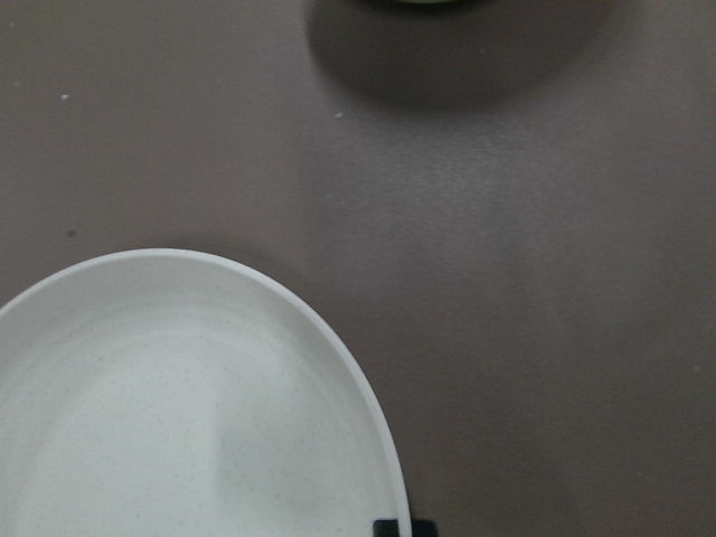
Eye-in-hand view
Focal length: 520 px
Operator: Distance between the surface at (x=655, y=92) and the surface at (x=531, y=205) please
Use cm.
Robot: 6.2 centimetres
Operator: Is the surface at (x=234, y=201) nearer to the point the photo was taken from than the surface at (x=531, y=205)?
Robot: No
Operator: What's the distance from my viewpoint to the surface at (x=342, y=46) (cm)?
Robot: 22.6 centimetres
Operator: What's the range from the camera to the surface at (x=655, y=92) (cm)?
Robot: 19.0 centimetres
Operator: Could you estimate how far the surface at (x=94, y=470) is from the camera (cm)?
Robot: 19.7 centimetres
